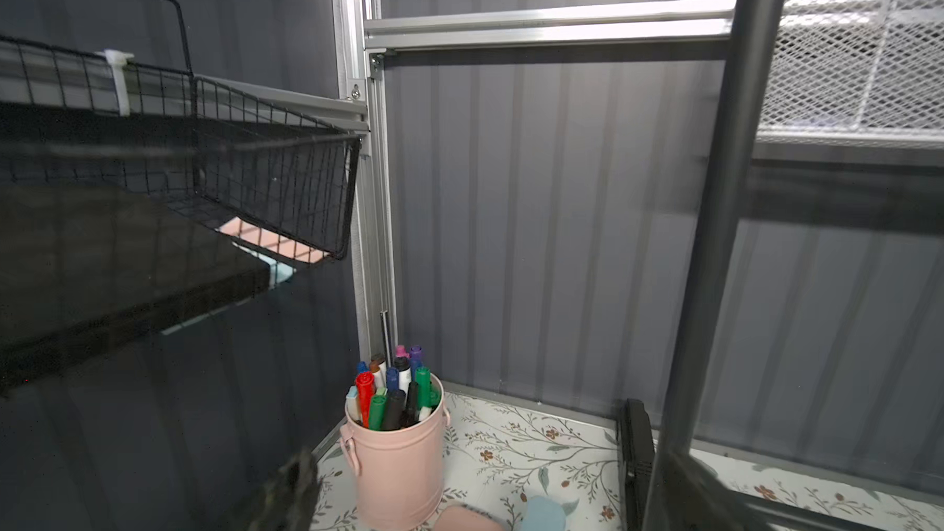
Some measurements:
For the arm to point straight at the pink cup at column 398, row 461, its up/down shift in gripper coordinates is 19.7 centimeters down.
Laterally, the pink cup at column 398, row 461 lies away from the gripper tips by 7.6 centimeters left.
